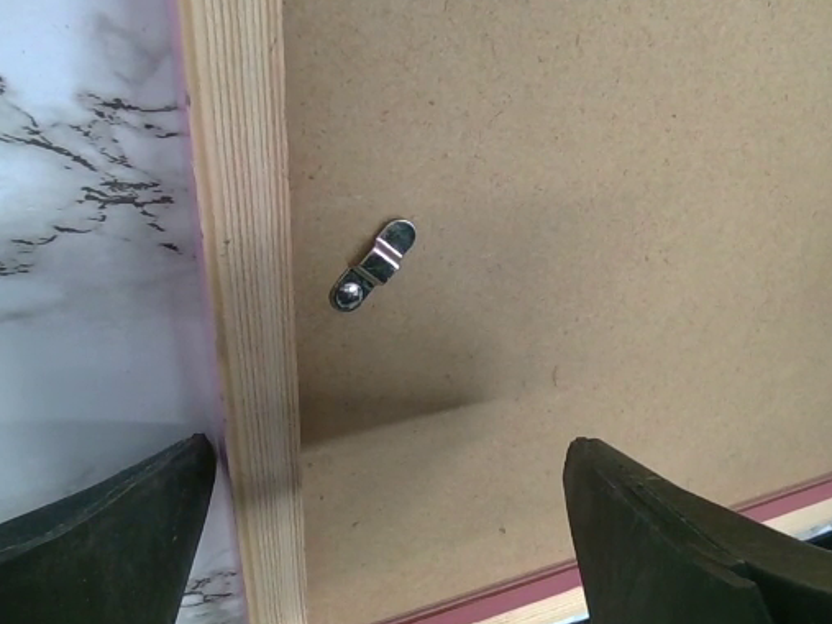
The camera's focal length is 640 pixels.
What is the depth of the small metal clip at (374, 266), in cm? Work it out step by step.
Physical size ≈ 2.4 cm
Edge pixels: (337, 309), (411, 225)
Size in pixels = √((411 - 337)² + (309 - 225)²) = 112 px
Depth = focal length × physical size / size in pixels = 640 × 2.4 / 112 = 13.7 cm
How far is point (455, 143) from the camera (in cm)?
13.6
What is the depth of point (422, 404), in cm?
16.6
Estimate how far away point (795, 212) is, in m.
0.188
